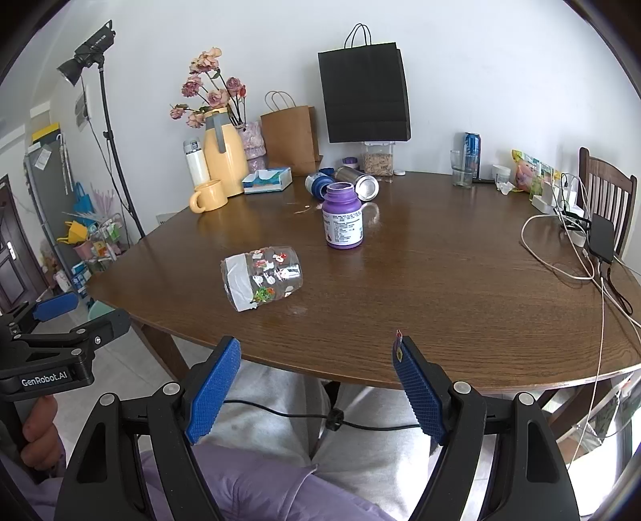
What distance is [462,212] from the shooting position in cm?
47.5

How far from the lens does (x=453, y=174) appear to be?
2.060 feet

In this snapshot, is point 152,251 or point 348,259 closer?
point 348,259

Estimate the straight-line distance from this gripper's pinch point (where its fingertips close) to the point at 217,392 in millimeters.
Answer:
62

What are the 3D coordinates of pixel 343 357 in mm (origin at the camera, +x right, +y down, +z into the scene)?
(26, 85, 236)

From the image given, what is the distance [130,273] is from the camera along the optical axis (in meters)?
0.45

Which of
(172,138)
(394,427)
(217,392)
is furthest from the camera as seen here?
(172,138)

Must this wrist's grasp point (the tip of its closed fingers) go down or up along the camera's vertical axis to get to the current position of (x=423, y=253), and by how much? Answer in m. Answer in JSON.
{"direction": "up", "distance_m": 0.065}

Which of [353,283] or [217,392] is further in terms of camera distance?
[353,283]

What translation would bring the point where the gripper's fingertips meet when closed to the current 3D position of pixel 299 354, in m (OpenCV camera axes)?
(-0.020, 0.049, 0.117)

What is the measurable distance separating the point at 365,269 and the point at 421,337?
0.14 m

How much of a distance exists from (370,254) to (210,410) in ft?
1.11

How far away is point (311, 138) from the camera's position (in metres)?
0.77

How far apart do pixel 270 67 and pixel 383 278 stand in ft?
2.93

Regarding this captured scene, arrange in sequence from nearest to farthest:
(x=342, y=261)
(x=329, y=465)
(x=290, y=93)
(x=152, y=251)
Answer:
(x=329, y=465)
(x=342, y=261)
(x=152, y=251)
(x=290, y=93)

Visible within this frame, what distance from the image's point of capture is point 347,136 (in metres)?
0.68

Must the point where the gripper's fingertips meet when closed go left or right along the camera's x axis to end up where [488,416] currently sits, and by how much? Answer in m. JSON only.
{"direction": "right", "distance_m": 0.057}

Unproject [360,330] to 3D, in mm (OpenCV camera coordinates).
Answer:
(47, 63, 262)

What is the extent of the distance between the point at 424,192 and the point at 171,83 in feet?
4.07

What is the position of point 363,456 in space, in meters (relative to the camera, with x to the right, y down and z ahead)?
(0.054, 0.216, 0.227)

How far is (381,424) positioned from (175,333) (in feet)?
0.97

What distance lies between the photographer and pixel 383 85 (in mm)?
537

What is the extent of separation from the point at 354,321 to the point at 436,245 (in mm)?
213

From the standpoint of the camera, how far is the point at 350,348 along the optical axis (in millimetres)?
245

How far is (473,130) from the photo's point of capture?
614mm

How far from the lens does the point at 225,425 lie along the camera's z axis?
0.885 ft

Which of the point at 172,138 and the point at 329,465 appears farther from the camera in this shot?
the point at 172,138
